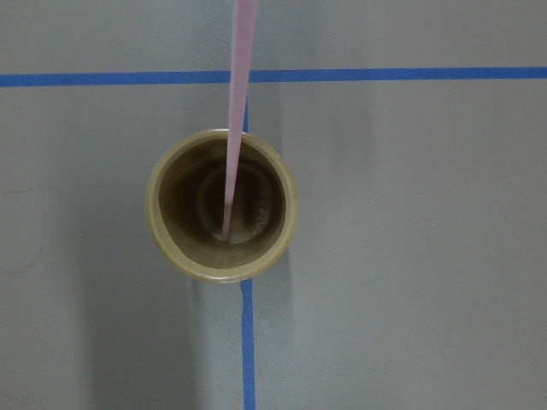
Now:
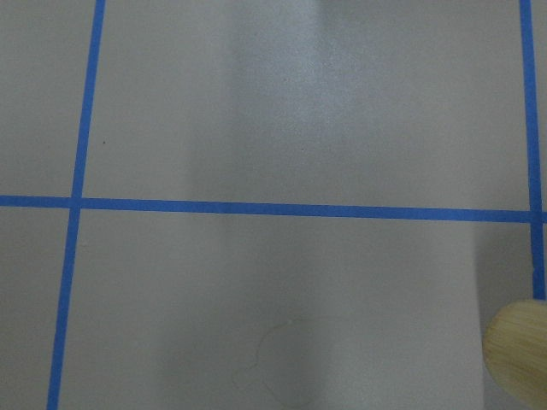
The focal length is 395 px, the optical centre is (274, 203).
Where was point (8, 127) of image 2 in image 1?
out of view
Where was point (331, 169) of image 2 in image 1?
[34, 35]
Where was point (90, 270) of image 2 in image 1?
out of view
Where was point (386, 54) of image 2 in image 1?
out of view
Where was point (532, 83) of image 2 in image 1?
out of view
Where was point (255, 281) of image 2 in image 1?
out of view
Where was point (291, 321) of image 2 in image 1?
[4, 194]
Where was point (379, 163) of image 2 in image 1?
[85, 27]
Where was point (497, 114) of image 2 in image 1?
out of view
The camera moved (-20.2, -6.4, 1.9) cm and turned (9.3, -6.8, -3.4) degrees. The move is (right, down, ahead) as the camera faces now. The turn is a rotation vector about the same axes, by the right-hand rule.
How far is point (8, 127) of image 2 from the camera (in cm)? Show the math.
Same point in image 1: out of view, so can't triangulate
Depth ≈ 37.6 cm
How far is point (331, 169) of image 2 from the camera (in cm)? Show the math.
Same point in image 1: (34, 35)
Lens distortion: small
Without the rotation = (34, 35) rotated by (-9.3, 6.8, 3.4) degrees = (112, 103)
Shift in x = 112 − 331 = -219 px
Pixels from centre = 112 − 274 = -162 px
Depth = (focal length × move right − pixels from centre × move ahead) ÷ shift = (395 × (-20.2) − (-162) × 1.9) ÷ (-219) = (-7979 − (-307.8)) ÷ (-219) = -7671.2 ÷ (-219) = 35.0 cm
